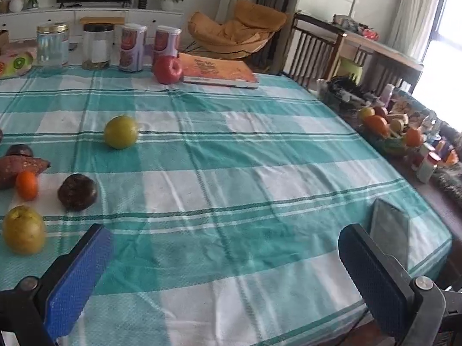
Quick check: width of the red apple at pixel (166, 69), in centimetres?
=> 7 centimetres
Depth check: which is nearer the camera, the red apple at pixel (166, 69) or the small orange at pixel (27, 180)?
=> The small orange
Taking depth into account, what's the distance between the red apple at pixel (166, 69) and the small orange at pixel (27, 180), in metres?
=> 0.41 metres
